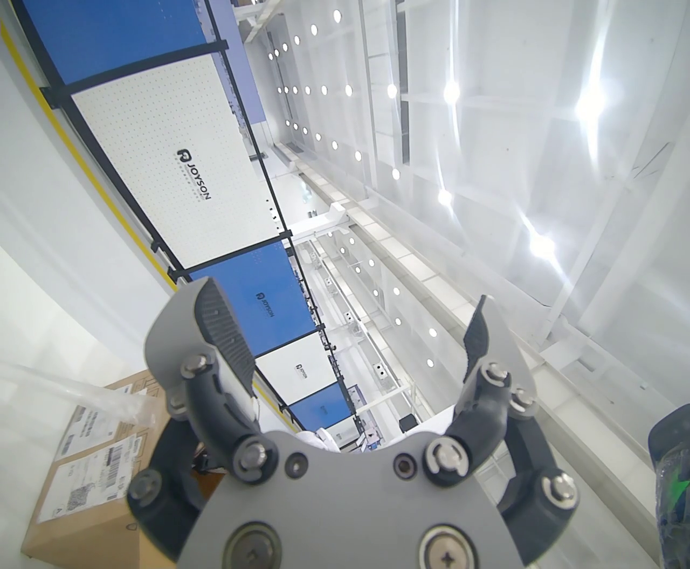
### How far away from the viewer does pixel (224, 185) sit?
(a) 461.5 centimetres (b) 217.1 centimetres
(b)

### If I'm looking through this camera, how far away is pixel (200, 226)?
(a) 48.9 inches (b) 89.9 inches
(b)

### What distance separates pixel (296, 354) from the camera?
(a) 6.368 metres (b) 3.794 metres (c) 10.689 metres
(b)

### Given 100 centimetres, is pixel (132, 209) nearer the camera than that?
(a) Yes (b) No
(b)

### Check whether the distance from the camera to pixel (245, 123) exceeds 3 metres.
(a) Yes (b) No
(b)

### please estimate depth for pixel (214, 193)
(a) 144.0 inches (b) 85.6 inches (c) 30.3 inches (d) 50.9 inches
(b)

